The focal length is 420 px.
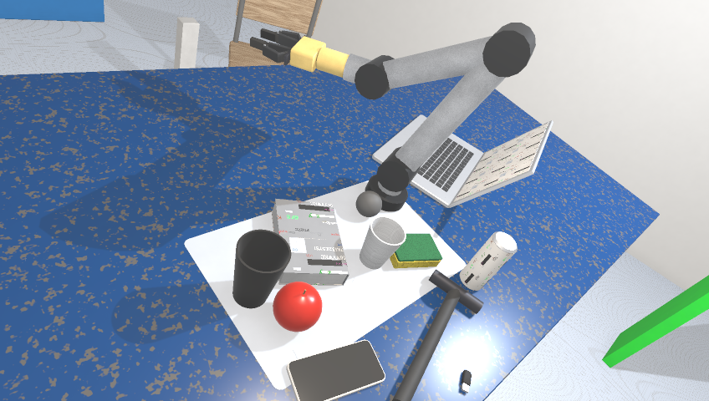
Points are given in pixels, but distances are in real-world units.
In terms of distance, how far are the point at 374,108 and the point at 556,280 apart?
69.1 cm

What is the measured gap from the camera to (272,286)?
2.063ft

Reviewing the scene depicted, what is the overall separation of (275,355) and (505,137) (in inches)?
45.12

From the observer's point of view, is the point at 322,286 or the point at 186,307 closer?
the point at 186,307

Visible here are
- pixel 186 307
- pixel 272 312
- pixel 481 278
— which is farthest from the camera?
pixel 481 278

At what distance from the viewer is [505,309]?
0.855 m

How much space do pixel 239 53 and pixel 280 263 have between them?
1.863 metres

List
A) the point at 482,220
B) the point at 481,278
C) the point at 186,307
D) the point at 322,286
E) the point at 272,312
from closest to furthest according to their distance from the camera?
the point at 186,307, the point at 272,312, the point at 322,286, the point at 481,278, the point at 482,220

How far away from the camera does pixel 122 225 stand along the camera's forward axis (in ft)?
2.248

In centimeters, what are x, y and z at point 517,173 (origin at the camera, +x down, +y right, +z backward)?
(-6.0, 36.3, -92.7)

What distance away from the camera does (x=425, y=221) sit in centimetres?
96.8

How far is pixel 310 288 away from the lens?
0.642m

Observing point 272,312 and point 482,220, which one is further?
point 482,220

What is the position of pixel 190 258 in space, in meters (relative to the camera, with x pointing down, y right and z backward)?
(0.096, -0.270, -0.686)

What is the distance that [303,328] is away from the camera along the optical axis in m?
0.626

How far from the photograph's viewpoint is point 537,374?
77.47 inches

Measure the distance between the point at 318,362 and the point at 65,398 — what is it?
31.7 cm

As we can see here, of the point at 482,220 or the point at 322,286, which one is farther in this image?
the point at 482,220

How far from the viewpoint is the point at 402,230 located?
0.785 m

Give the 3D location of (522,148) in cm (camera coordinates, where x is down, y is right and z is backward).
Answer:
(-13.5, 43.5, -108.1)

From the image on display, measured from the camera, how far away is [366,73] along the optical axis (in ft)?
2.790

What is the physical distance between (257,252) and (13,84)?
630 mm

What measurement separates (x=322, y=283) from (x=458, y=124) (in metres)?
0.393
